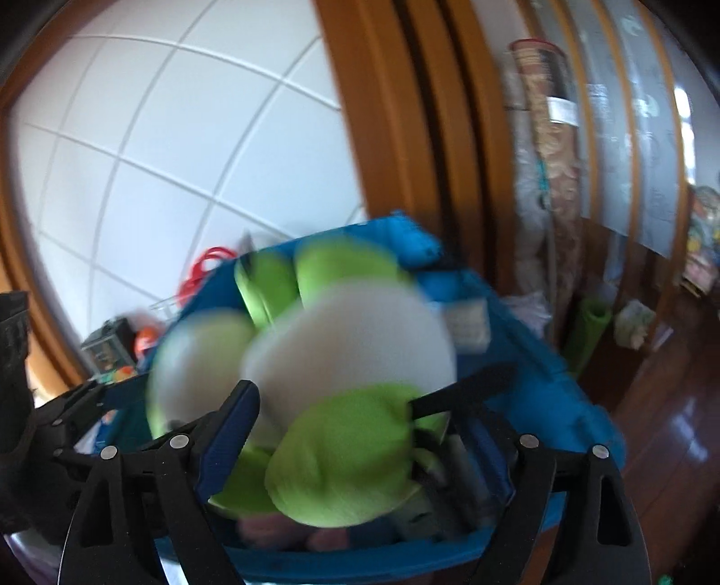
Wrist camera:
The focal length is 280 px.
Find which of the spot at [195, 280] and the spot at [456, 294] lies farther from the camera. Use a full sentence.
In this photo, of the spot at [195, 280] and the spot at [456, 294], the more distant one is the spot at [195, 280].
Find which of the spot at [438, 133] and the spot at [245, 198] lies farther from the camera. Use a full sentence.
In this photo, of the spot at [438, 133] and the spot at [245, 198], the more distant one is the spot at [245, 198].
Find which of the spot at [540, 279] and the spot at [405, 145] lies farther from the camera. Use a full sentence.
In this photo, of the spot at [540, 279] and the spot at [405, 145], the more distant one is the spot at [540, 279].
